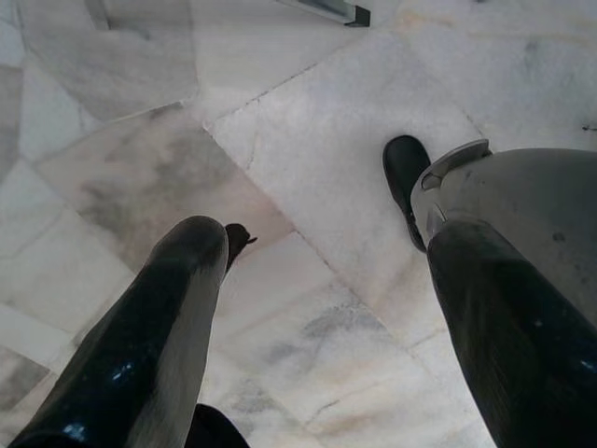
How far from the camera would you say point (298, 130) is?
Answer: Approximately 23.4 in.
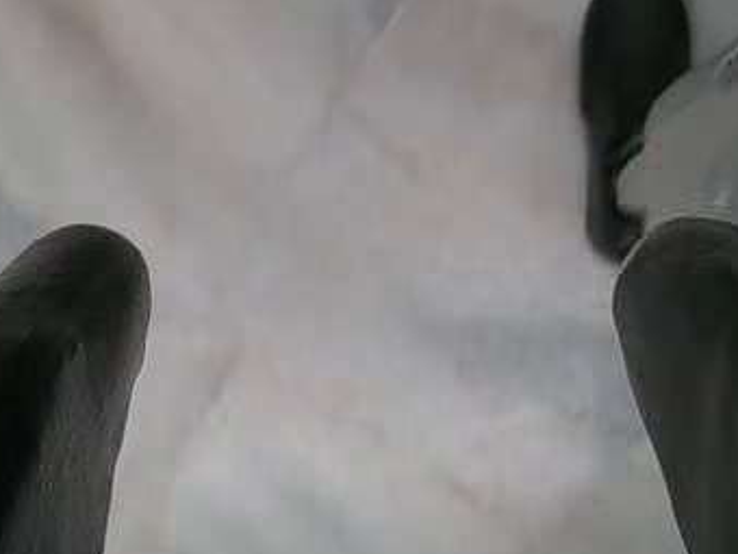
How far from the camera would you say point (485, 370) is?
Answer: Approximately 25.0 in.
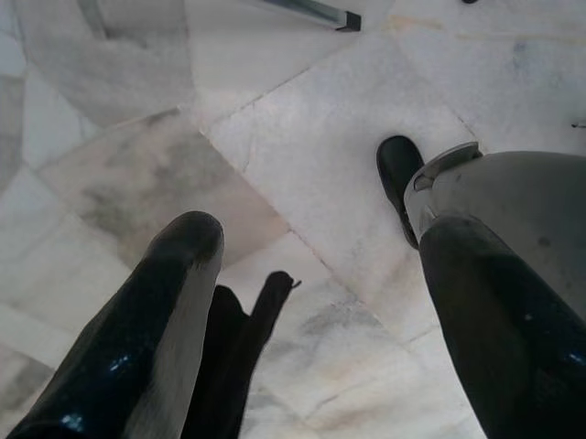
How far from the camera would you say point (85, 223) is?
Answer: Approximately 27.1 in.
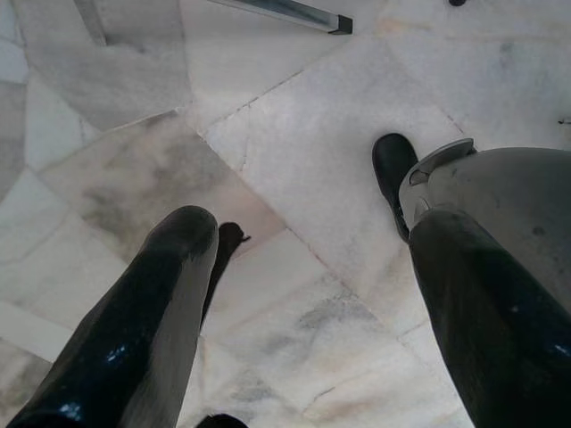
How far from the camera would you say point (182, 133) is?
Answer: Approximately 24.4 in.
